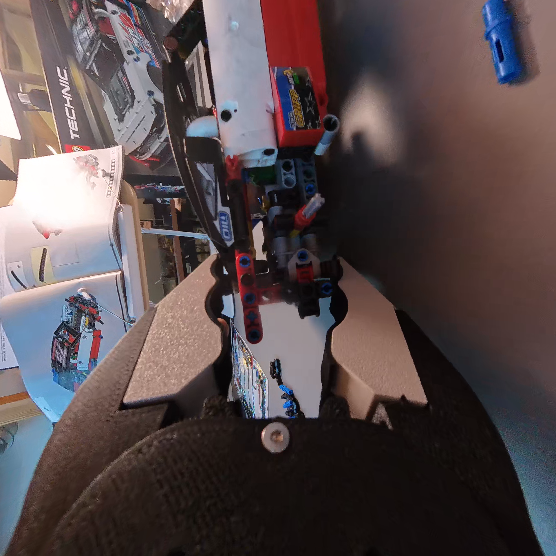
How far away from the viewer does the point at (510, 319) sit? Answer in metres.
I'd estimate 0.078 metres.
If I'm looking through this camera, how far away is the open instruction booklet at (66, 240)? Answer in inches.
15.1 inches, roughly.
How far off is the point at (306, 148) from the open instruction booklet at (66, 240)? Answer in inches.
Around 17.9 inches.
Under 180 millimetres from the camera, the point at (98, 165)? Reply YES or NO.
NO.
